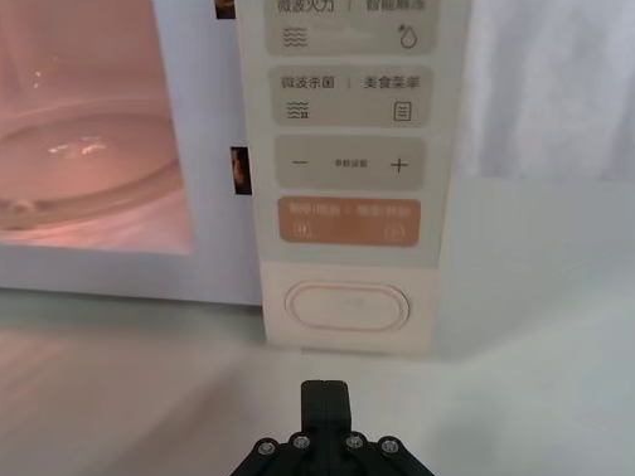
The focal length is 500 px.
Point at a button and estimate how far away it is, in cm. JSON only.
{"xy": [323, 306], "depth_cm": 23.6}
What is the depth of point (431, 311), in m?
0.230
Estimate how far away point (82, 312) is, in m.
0.297
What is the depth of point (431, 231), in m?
0.207
